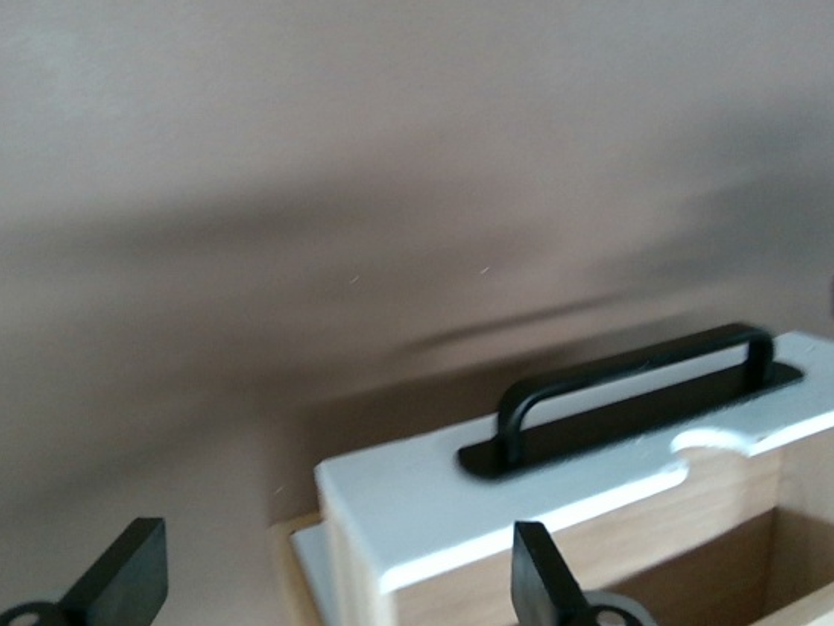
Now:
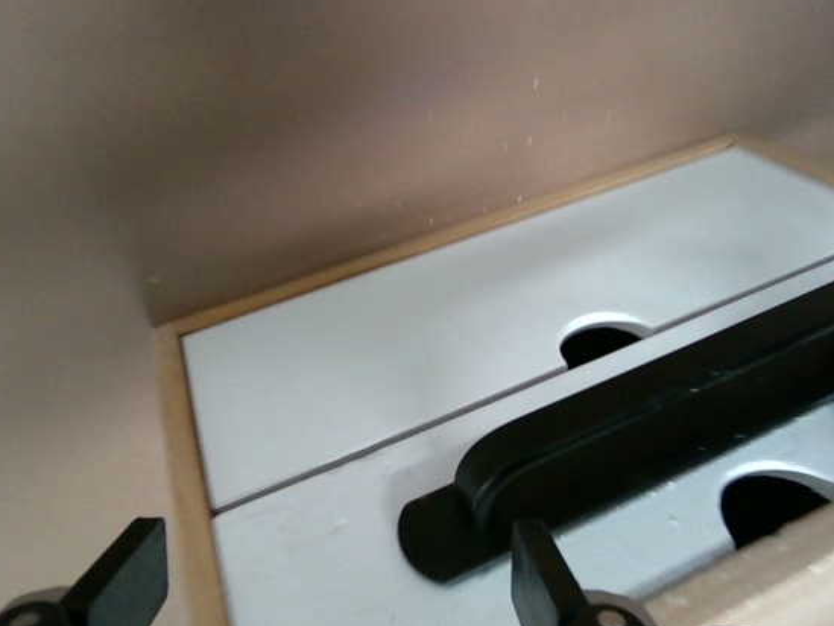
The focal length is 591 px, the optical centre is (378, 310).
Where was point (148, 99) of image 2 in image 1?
[302, 370]
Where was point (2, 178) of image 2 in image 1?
[212, 411]
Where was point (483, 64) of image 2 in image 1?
[493, 353]
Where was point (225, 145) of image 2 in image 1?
[339, 396]
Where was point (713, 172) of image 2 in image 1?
hidden
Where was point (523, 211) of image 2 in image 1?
hidden
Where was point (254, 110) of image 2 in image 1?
[359, 377]
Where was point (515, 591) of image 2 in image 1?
on the gripper
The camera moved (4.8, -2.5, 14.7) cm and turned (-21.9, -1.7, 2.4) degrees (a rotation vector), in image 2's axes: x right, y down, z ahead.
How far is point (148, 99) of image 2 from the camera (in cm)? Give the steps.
Match in image 1: (302, 370)
Lens distortion: small
Corrected for the turn = (302, 370) rotated by (21.9, 1.7, -2.4) degrees = (315, 143)
Shift in x = 315 − 148 = 167 px
Pixels from centre = 315 − 378 = -63 px
Depth = (focal length × move right − pixels from centre × move ahead) / shift = (591 × 4.8 − (-63) × 14.7) / 167 = (2836.8 − (-926.1)) / 167 = 3762.9 / 167 = 22.5 cm
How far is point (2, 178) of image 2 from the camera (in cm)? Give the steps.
Match in image 1: (212, 411)
Lens distortion: small
Corrected for the turn = (212, 411) rotated by (21.9, 1.7, -2.4) degrees = (230, 189)
Shift in x = 230 − 2 = 228 px
Pixels from centre = 230 − 378 = -148 px
Depth = (focal length × move right − pixels from centre × move ahead) / shift = (591 × 4.8 − (-148) × 14.7) / 228 = (2836.8 − (-2175.6)) / 228 = 5012.4 / 228 = 22.0 cm
